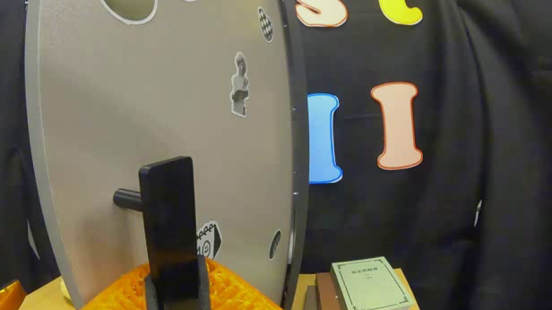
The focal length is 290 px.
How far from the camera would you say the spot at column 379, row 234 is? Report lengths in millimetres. 920 mm.
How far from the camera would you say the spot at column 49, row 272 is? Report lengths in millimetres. 788 mm.
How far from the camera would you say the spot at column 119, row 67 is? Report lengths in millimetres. 122 mm.
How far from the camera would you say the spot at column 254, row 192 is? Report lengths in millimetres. 302 mm.
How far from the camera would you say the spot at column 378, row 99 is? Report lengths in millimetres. 873 mm.
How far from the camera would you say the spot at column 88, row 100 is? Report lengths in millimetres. 105 mm.
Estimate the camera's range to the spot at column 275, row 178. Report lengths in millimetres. 360 mm.
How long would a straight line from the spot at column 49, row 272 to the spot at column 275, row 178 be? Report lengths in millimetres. 1098 mm.
